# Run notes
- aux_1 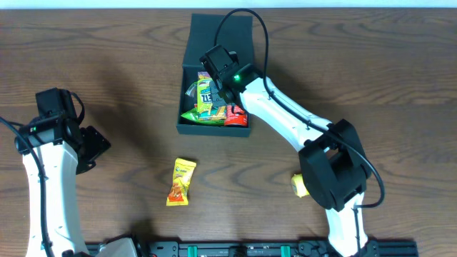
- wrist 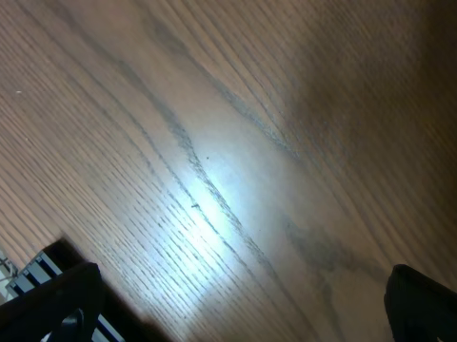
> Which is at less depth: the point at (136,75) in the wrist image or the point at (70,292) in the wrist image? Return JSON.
{"estimate": "point at (70,292) in the wrist image"}
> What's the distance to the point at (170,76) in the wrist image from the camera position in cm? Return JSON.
{"estimate_cm": 23.0}
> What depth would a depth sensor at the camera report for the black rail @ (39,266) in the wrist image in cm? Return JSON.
{"estimate_cm": 26.2}
